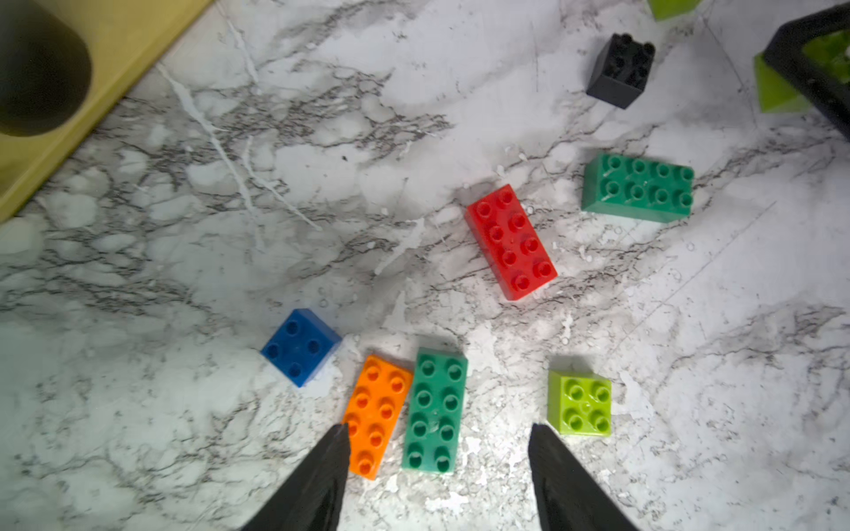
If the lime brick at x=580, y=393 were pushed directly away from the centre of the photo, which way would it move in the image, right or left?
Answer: Right
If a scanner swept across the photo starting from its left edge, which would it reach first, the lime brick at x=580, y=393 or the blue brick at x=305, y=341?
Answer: The blue brick
